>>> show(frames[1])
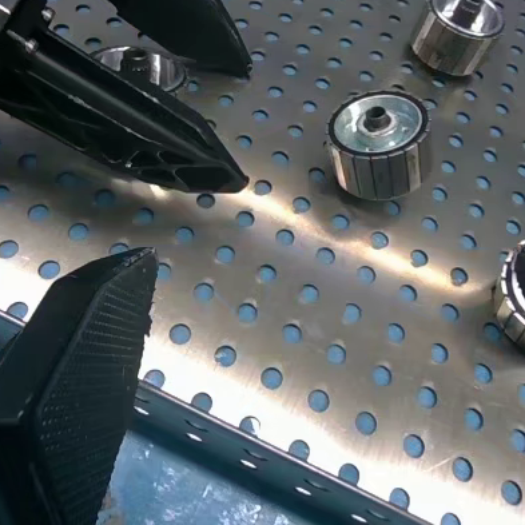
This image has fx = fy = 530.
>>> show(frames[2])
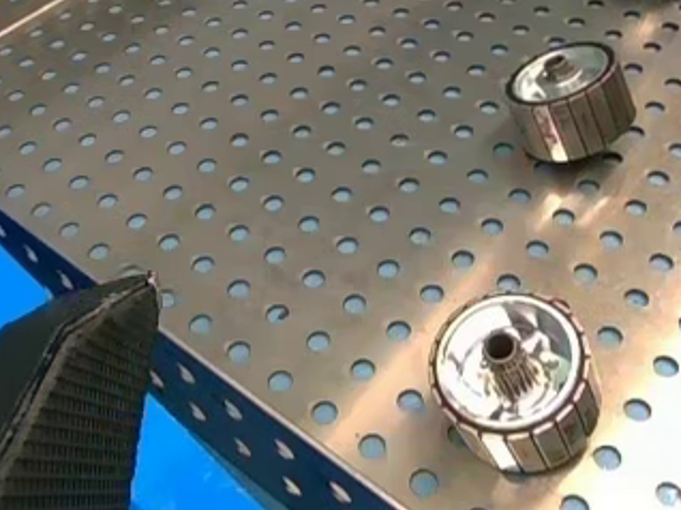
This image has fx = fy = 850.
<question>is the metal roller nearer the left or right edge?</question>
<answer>right</answer>
